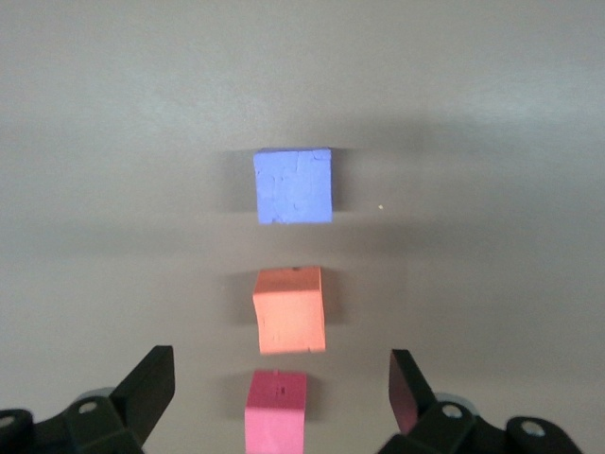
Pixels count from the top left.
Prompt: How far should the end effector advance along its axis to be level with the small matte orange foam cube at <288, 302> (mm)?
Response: 155mm.

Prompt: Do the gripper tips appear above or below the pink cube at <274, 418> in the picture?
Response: Above.

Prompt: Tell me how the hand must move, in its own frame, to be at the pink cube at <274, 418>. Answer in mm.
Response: Left 21mm; down 140mm; forward 185mm.

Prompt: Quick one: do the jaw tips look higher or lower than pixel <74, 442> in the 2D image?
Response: Higher.

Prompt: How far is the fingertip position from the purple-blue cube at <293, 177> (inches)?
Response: 6.6in.

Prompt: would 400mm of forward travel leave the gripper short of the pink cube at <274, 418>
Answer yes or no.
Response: No.

